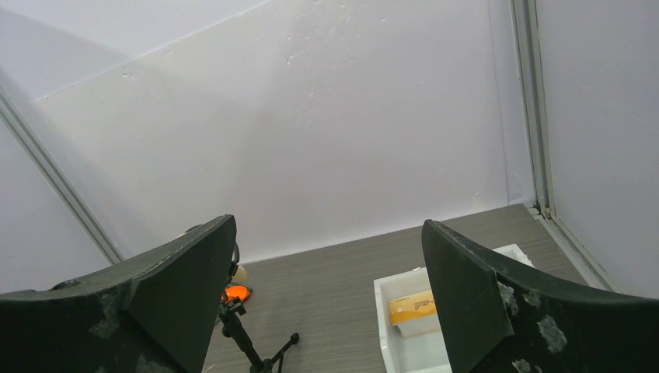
pixel (234, 154) range from camera ... 33.0 in
pixel (554, 17) range from camera ... 21.0 in
pixel (322, 255) range from camera ... 33.7 in
pixel (381, 185) range from camera ... 32.2 in
pixel (30, 275) range from camera ... 32.8 in
pixel (214, 31) range from camera ... 28.4 in
depth of pixel (92, 107) ... 33.0 in
